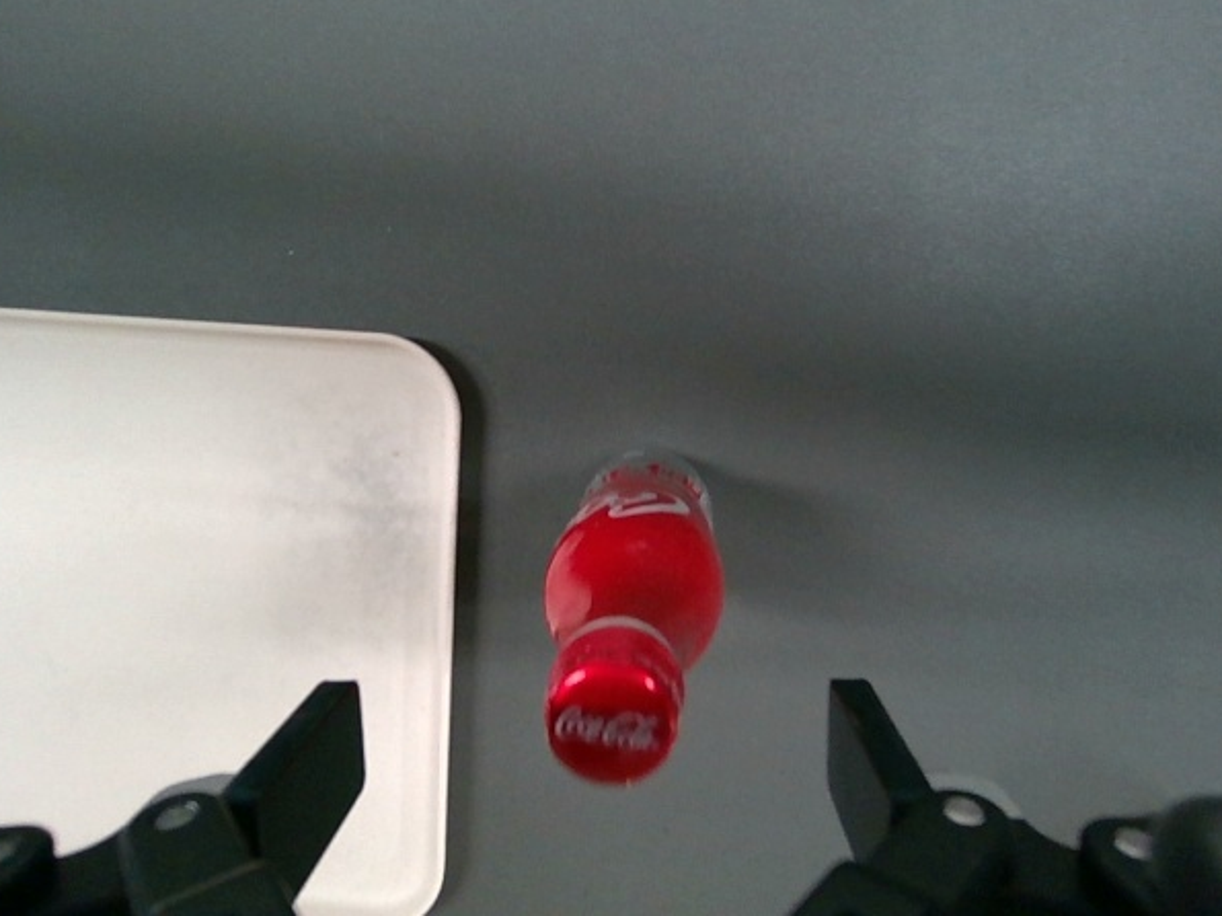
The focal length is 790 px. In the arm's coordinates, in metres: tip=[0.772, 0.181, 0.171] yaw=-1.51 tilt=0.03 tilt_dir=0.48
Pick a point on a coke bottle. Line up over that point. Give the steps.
Coke bottle: pixel (633, 584)
Going straight down, the gripper lands at: (586, 695)
Error right in the picture ≈ 0.008 m
Error up in the picture ≈ 0.009 m
Picture right, in the arm's axes = (cos(yaw), sin(yaw)) = (cos(-1.51), sin(-1.51)) = (0.061, -0.998)
Picture up, in the arm's axes = (-sin(yaw), cos(yaw)) = (0.998, 0.061)
Move = error right × picture right + error up × picture up = 0.008 × (0.061, -0.998) + 0.009 × (0.998, 0.061) = (0.009, -0.007) m
Target = tip + move = (0.772, 0.181) + (0.009, -0.007) = (0.781, 0.174) m
Length of the move = √(0.009² + (-0.007)²) = 0.011 m
Already lined up (within 0.02 m)? 0.011 < 0.02, so yes
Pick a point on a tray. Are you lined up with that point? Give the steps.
Tray: pixel (175, 547)
Going straight down, the gripper lands at: (586, 695)
Error right in the picture ≈ -0.193 m
Error up in the picture ≈ -0.015 m (measured in the arm's xy plane; from this camera angle, the point appears above the landing spot)
Picture right, in the arm's axes = (cos(yaw), sin(yaw)) = (cos(-1.51), sin(-1.51)) = (0.061, -0.998)
Picture up, in the arm's axes = (-sin(yaw), cos(yaw)) = (0.998, 0.061)
Move = error right × picture right + error up × picture up = -0.193 × (0.061, -0.998) + (-0.015) × (0.998, 0.061) = (-0.027, 0.192) m
Target = tip + move = (0.772, 0.181) + (-0.027, 0.192) = (0.745, 0.373) m
Length of the move = √((-0.027)² + 0.192²) = 0.194 m
Lined up (within 0.02 m)? 0.194 ≥ 0.02, so no
